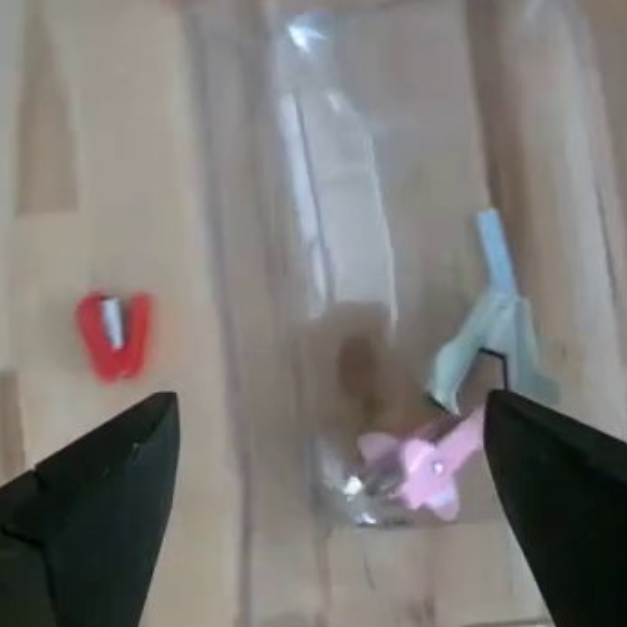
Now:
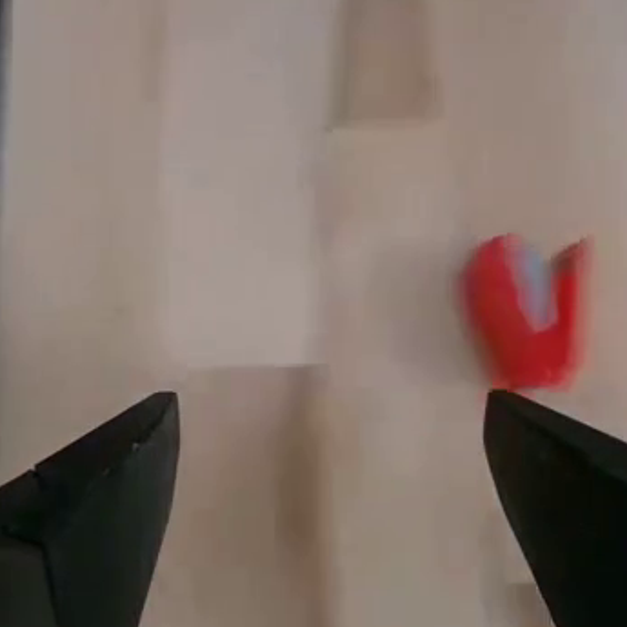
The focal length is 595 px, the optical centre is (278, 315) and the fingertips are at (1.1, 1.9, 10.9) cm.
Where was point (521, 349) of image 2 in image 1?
[110, 361]
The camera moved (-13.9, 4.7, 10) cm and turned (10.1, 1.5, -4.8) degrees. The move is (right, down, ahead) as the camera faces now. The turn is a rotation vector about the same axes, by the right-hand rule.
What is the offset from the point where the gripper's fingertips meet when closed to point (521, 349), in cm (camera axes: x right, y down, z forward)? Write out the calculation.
Same point in image 1: (110, 361)
Lens distortion: small
Corrected for the turn = (110, 361) rotated by (-10.1, -1.5, 4.8) degrees = (80, 454)
Parallax in x = 80 − 521 = -441 px
Pixels from centre = 80 − 278 = -198 px
Depth = (focal length × move right − pixels from centre × move ahead) ÷ parallax = (595 × (-13.9) − (-198) × 10) ÷ (-441) = (-8270.5 − (-1980)) ÷ (-441) = -6290.5 ÷ (-441) = 14.3 cm
Right of the camera = (x − centre x) × depth ÷ focal length = (521 − 278) × 14.3 ÷ 595 = 5.8 cm
Down from the camera = (y − centre y) × depth ÷ focal length = (349 − 315) × 14.3 ÷ 595 = 0.8 cm
Offset = (right, down, depth) − fingertips = (5.8, 0.8, 14.3) − (1.1, 1.9, 10.9) = (4.7, -1.1, 3.4) cm
Would closing now pinch that exact spot? no
